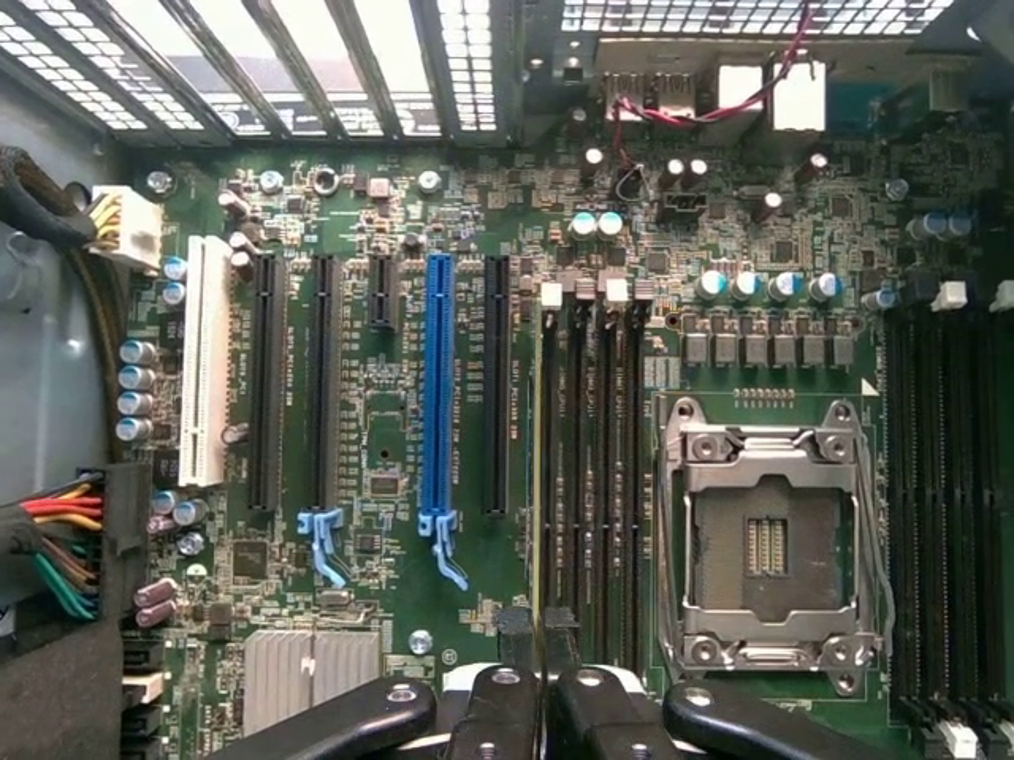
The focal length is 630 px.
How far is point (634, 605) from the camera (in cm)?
21.7
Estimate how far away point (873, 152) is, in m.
0.228
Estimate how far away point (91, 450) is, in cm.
21.8
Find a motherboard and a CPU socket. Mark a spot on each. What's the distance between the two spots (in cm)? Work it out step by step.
Motherboard: pixel (452, 388), depth ≈ 22.3 cm
CPU socket: pixel (766, 526), depth ≈ 21.8 cm
Offset across the image ≈ 12.0 cm
Depth offset = 22.3 - 21.8 = 0.5 cm
Straight-line distance = sqrt(offset across the image^2 + depth offset^2) = sqrt(12.0^2 + 0.5^2) = 12.0 cm
